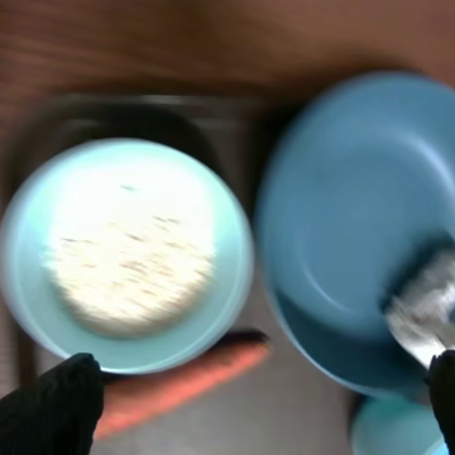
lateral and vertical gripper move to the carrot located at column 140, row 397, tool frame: 7 cm left, 12 cm down
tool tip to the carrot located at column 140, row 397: 17 cm
